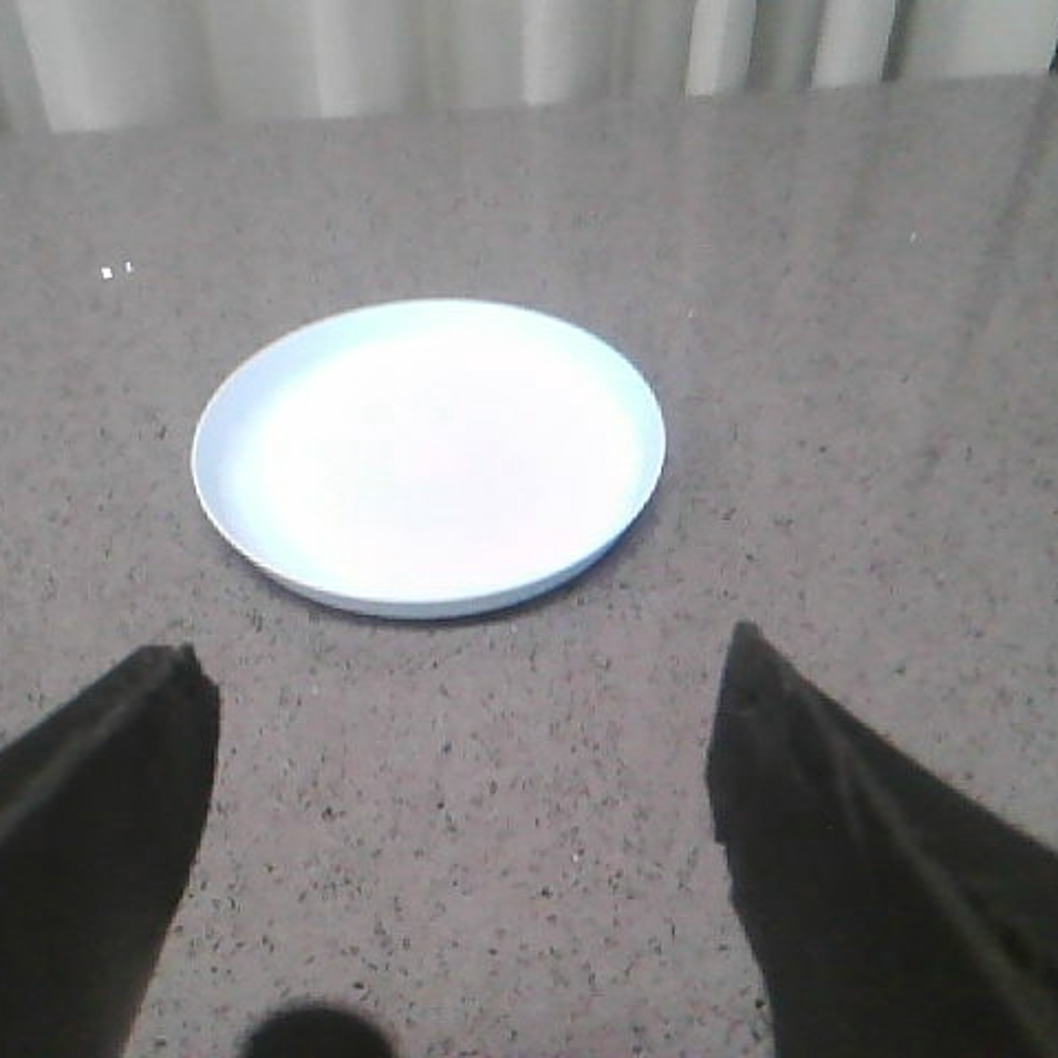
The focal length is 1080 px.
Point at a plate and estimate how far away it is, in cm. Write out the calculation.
Location: (428, 452)
Endpoints: (190, 459), (664, 459)
Apparent size = 664 - 190 = 474 px
True size ≈ 18.1 cm
Depth = focal length * true size / apparent size = 1080 * 18.1 / 474 = 41.2 cm
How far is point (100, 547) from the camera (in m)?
0.411
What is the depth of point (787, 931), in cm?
9.4
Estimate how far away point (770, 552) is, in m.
0.396
